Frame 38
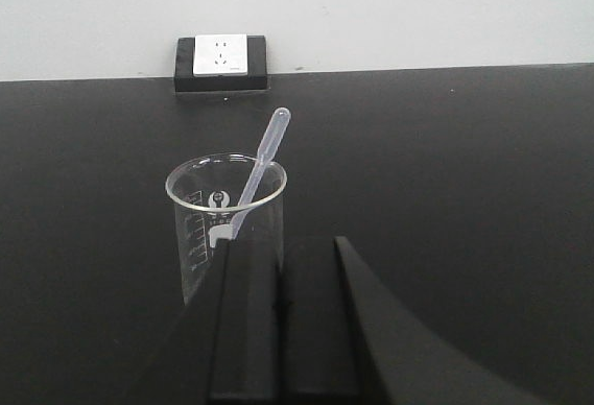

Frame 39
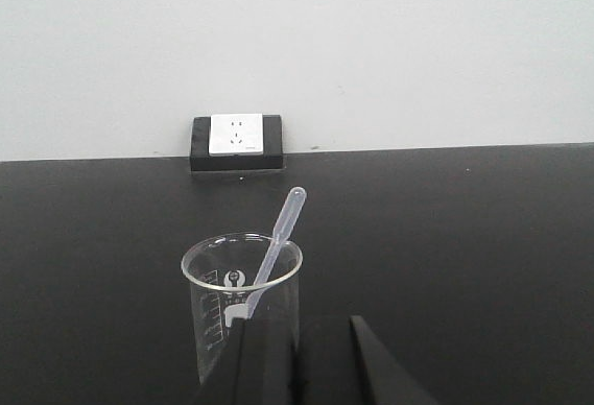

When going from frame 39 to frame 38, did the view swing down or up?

down

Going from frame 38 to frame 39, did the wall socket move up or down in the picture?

down

